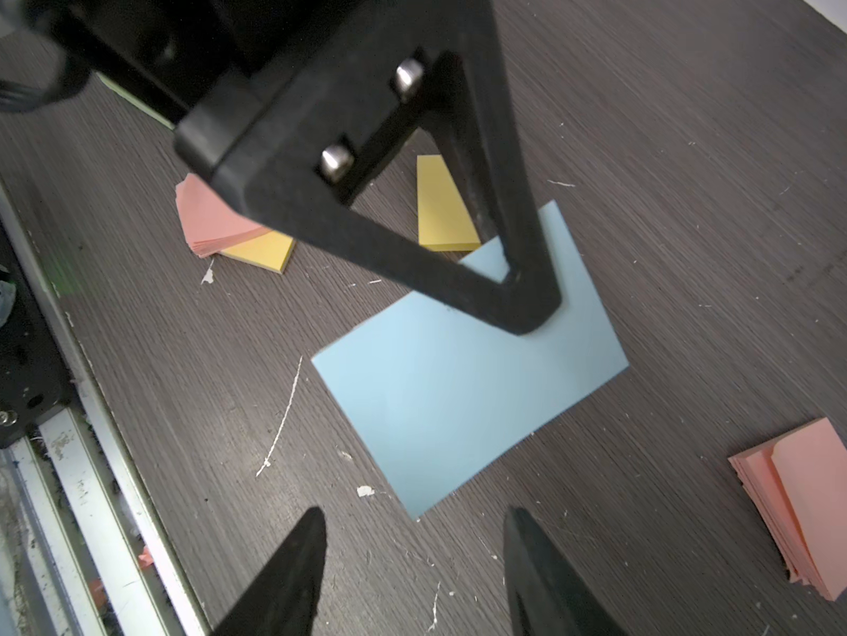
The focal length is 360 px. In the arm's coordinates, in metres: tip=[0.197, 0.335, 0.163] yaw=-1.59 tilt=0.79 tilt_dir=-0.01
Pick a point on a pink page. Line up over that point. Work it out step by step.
Pink page: pixel (827, 484)
Spot straight below the gripper: (424, 524)
Error right in the image ≈ 0.257 m
Error up in the image ≈ 0.000 m
Image right, in the arm's axes = (cos(yaw), sin(yaw)) = (cos(-1.59), sin(-1.59)) = (-0.019, -1.000)
Image up, in the arm's axes = (-sin(yaw), cos(yaw)) = (1.000, -0.019)
Move = error right × image right + error up × image up = 0.257 × (-0.019, -1.000) + 0.000 × (1.000, -0.019) = (-0.005, -0.257) m
New position = tip + move = (0.197, 0.335) + (-0.005, -0.257) = (0.192, 0.078) m
Length of the move = √((-0.005)² + (-0.257)²) = 0.257 m
Already lined up (within 0.02 m)? 0.257 ≥ 0.02, so no
